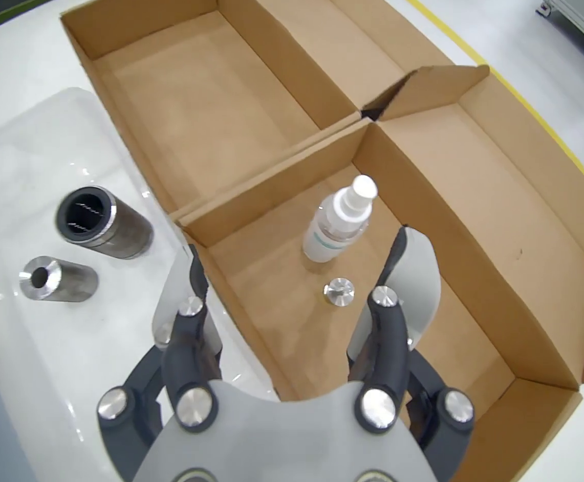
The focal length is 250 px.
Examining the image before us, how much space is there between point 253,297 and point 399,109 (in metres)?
0.246

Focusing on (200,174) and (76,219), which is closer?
(76,219)

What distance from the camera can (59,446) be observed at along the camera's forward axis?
0.679ft

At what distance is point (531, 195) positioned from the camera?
29.2 cm

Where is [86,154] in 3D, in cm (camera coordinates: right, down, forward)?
(-21.3, -9.0, 24.8)

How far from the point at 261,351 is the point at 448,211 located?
21.0 cm

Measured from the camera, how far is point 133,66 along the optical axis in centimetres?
31.9

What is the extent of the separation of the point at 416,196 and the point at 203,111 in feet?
0.896

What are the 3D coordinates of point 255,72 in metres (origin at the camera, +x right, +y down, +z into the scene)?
(-0.051, -0.231, 0.329)

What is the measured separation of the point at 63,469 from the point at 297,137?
0.416 meters

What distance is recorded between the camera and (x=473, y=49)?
125.5cm

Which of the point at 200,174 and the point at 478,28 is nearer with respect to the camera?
the point at 200,174

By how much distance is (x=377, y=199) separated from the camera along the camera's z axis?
28.9cm

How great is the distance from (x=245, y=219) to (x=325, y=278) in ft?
0.345

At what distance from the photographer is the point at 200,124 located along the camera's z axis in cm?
30.1

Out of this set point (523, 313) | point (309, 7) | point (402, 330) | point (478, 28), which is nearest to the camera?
point (402, 330)

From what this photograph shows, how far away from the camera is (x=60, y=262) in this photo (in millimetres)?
209

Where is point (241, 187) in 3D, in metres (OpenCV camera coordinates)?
(-0.045, -0.046, 0.214)

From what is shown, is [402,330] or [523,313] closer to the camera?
[402,330]

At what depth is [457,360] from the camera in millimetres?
247

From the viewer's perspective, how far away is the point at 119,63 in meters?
0.320

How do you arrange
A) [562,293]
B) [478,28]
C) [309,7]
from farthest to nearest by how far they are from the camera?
[478,28], [309,7], [562,293]

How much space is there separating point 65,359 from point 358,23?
603 millimetres
